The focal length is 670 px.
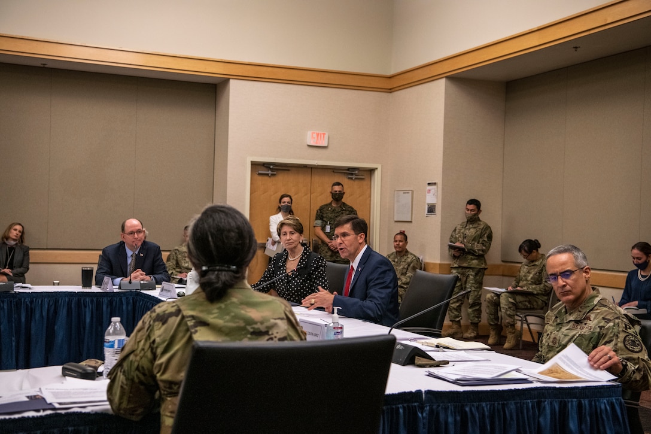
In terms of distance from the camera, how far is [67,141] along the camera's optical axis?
795cm

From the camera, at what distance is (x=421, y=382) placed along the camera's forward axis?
2.24 metres

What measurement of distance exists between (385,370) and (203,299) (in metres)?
0.49

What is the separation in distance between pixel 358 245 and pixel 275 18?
5002mm

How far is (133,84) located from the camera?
8.21m

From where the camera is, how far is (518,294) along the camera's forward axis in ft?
23.0

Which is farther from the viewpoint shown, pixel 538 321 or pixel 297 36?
pixel 297 36

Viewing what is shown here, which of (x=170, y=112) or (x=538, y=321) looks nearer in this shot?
(x=538, y=321)

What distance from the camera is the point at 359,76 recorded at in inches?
337

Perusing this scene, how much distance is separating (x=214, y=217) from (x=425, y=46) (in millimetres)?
6870

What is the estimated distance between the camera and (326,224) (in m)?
8.26

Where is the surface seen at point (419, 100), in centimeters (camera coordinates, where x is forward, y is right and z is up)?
(816, 115, 142)

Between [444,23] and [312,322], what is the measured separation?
5.60m

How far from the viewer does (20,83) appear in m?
7.73

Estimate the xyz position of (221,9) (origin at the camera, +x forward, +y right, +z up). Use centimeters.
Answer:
(809, -126, 250)

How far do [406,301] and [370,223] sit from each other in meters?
4.37

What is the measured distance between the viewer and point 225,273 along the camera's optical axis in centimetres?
169

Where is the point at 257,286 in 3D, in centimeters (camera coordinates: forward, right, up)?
(437, -44, -45)

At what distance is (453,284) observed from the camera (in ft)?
13.5

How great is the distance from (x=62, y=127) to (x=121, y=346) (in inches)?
247
